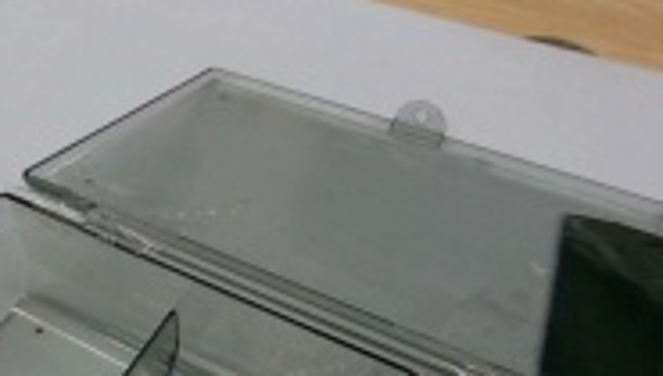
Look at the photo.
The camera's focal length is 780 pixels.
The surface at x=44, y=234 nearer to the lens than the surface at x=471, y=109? Yes
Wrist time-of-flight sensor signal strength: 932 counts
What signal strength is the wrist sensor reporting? 932 counts
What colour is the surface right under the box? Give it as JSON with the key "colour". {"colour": "white"}
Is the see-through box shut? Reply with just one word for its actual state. Open
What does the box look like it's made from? Clear tinted plastic
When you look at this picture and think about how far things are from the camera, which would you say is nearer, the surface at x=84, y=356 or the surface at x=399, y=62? surface at x=84, y=356
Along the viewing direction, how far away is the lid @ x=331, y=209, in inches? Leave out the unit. 11.1
